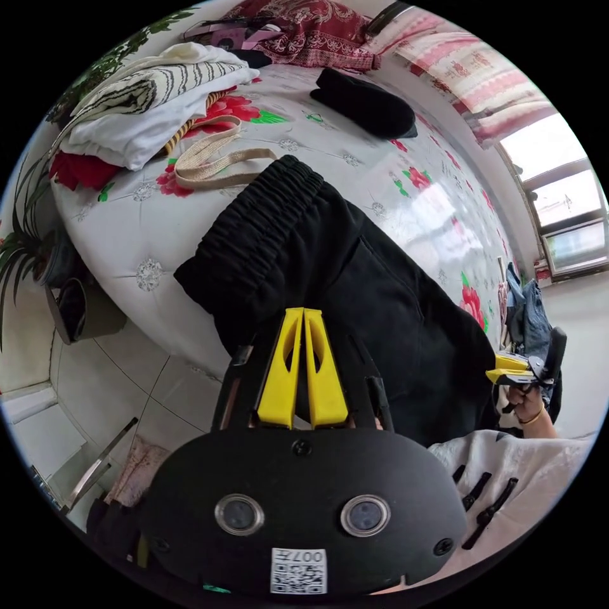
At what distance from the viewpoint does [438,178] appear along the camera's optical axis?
0.386 metres

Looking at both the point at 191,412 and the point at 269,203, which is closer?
the point at 269,203

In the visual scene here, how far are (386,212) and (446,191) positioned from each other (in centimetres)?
41.1

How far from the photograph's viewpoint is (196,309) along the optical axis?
15.0 centimetres

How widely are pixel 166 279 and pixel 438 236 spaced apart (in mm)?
481

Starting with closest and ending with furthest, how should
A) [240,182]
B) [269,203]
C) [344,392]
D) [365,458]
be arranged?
[365,458]
[344,392]
[269,203]
[240,182]

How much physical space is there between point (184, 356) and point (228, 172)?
8.92 inches

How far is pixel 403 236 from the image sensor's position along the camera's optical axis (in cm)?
26.4

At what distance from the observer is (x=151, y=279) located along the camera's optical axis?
0.135 meters

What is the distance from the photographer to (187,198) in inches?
6.09

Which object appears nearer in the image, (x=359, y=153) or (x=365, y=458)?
(x=365, y=458)

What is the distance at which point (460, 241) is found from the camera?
0.361 meters

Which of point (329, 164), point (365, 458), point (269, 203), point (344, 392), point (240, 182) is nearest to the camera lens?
point (365, 458)

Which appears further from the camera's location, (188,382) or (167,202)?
(188,382)

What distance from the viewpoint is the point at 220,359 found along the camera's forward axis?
15.7 centimetres

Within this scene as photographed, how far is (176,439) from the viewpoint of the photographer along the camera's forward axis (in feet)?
2.255

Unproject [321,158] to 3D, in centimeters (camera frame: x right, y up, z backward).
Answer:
(2.4, 24.3, -22.6)

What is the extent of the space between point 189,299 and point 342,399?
157 millimetres

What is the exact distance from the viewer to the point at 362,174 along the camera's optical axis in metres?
0.252

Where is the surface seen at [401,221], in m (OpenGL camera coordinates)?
(0.168, 0.156, -0.268)

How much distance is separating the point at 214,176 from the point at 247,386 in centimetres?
24.1

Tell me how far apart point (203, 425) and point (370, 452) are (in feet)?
3.630

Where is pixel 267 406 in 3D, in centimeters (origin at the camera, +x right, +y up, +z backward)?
(-1.5, -3.8, -6.3)
